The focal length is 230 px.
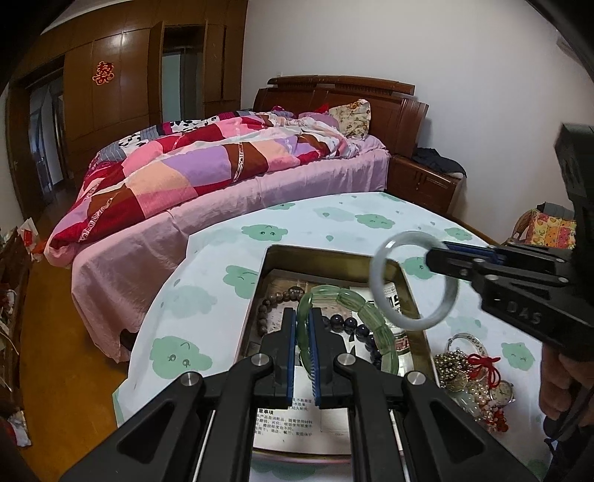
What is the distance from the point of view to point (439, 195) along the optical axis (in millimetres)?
1300

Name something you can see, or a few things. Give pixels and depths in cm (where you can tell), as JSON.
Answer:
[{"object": "brown bead bracelet", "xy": [267, 306]}, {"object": "worktop", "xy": [208, 293], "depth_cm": 23.1}, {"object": "dark bead bracelet", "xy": [356, 330]}, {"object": "pale bangle", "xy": [412, 280]}]

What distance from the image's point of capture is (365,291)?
0.835ft

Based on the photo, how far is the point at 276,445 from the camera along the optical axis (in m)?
0.118

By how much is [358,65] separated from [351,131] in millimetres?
875

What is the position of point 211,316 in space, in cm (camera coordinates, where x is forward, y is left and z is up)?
(20.7, 8.6, -6.0)

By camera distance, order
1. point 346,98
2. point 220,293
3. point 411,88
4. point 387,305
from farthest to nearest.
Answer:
point 346,98 → point 411,88 → point 220,293 → point 387,305

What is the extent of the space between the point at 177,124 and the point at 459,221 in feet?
8.374

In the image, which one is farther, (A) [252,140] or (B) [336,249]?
(A) [252,140]

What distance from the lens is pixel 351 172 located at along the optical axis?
121.1cm

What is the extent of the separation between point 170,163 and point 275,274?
2.332 ft

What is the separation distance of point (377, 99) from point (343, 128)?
42.2cm

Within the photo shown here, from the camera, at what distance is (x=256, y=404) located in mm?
64

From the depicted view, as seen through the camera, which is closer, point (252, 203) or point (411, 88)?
point (252, 203)

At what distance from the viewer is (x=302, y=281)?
0.259 m

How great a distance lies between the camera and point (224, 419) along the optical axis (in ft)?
0.155

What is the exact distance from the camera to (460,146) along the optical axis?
51.18 inches

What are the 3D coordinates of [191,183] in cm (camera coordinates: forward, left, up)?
(70.6, 37.5, 25.1)
